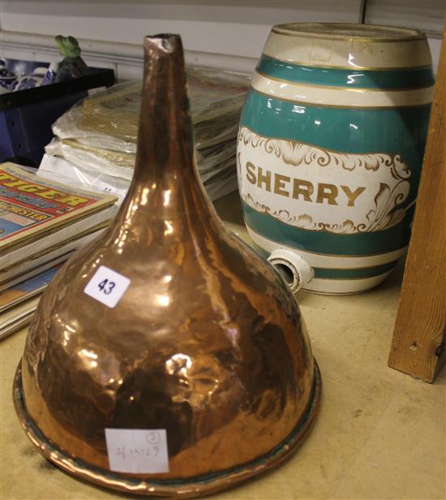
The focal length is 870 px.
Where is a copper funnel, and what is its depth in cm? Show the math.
Position in the image: (166, 334)
Opposite edges: (166, 35), (166, 493)
Size in the image = 493 - 35 = 458 px
Actual size ≈ 39.3 cm
Distance = focal length × actual size / size in the image = 870 × 39.3 / 458 = 74.7 cm
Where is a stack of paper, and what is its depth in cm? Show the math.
Position in the image: (117, 131)
Opposite edges: (47, 146), (238, 120)
Size in the image = √((238 - 47)² + (146 - 120)²) = 193 px
Actual size ≈ 29.4 cm
Distance = focal length × actual size / size in the image = 870 × 29.4 / 193 = 132.5 cm
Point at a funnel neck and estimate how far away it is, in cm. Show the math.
Position in the image: (164, 135)
Opposite edges: (164, 34), (164, 216)
Size in the image = 216 - 34 = 182 px
Actual size ≈ 15.3 cm
Distance = focal length × actual size / size in the image = 870 × 15.3 / 182 = 73.1 cm
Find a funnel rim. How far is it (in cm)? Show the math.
Position in the image: (169, 484)
Opposite edges: (45, 454), (298, 447)
Size in the image = √((298 - 45)² + (454 - 447)²) = 253 px
Actual size ≈ 22.2 cm
Distance = focal length × actual size / size in the image = 870 × 22.2 / 253 = 76.3 cm
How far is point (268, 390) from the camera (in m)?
0.756
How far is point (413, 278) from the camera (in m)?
0.872
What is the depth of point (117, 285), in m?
0.750
